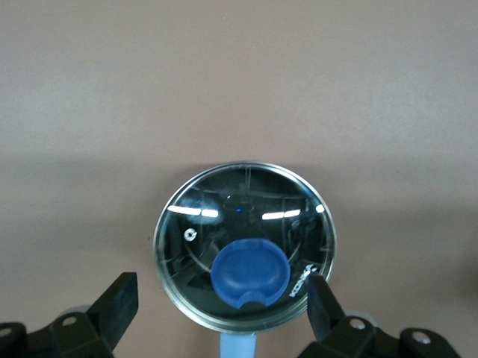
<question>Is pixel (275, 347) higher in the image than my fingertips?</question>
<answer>no</answer>
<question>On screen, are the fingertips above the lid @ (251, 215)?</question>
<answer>no</answer>
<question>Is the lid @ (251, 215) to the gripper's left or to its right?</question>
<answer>right</answer>
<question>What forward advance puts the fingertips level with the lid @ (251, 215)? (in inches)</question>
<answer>approximately 4.1 in</answer>
